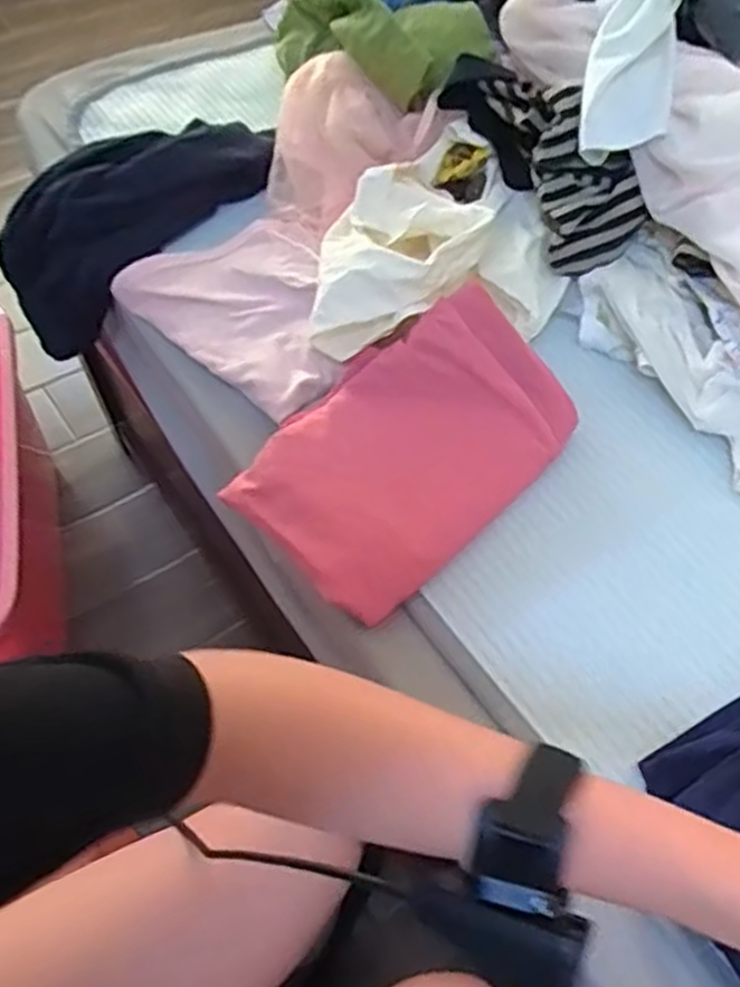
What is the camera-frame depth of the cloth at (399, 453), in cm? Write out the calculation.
Opposite edges: (296, 563), (529, 344)
Physical span parallel to the image plane ≈ 24.0 cm
Span in the image = √((529 - 296)² + (563 - 344)²) = 320 px
Focal length ≈ 790 px
Distance = focal length × physical span / span in the image = 790 × 24.0 / 320 = 59.2 cm
